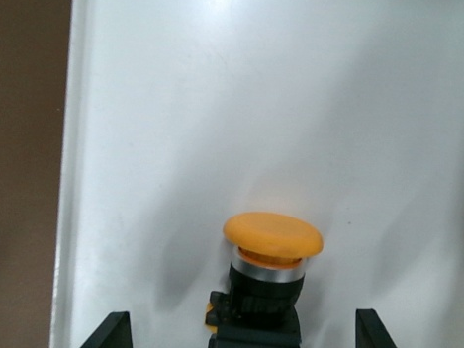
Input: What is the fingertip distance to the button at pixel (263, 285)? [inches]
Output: Looks like 1.6in.
